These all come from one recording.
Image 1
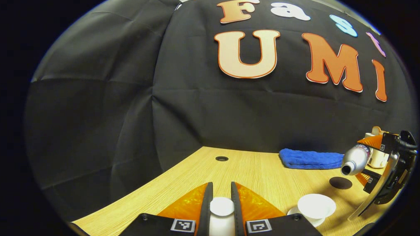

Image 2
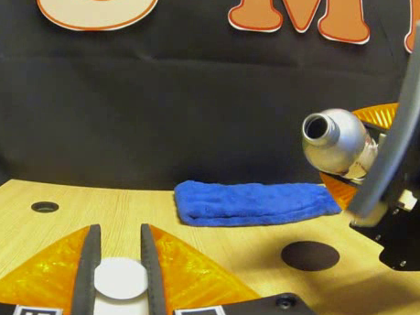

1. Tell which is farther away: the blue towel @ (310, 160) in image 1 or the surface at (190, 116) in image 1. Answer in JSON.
{"answer": "surface at (190, 116) in image 1"}
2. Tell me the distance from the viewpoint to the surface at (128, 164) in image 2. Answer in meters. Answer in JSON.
{"answer_m": 0.651}
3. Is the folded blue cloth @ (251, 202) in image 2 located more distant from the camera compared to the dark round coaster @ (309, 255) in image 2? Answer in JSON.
{"answer": true}
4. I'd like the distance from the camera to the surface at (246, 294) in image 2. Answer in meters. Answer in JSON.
{"answer_m": 0.100}
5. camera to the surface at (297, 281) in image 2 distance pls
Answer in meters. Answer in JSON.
{"answer_m": 0.369}
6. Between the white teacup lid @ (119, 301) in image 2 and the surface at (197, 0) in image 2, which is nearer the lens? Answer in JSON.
{"answer": "white teacup lid @ (119, 301) in image 2"}
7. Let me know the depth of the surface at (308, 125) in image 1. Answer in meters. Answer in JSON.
{"answer_m": 0.511}
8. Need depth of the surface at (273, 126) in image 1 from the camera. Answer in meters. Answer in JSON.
{"answer_m": 0.581}
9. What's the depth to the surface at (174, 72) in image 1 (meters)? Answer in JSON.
{"answer_m": 0.664}
